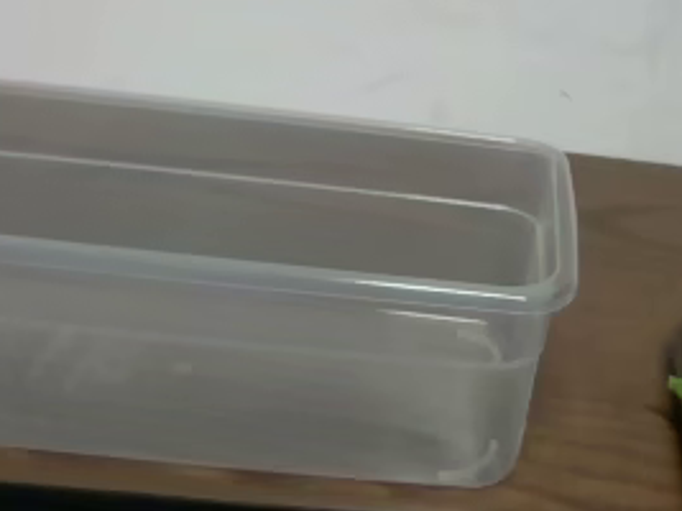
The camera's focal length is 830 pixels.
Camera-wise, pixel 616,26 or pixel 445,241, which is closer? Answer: Pixel 445,241
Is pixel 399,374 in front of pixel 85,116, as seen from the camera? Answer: Yes
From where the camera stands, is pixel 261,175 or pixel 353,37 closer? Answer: Pixel 261,175
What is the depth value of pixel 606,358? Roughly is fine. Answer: ~15 inches
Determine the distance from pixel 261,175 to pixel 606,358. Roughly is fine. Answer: ~7 inches
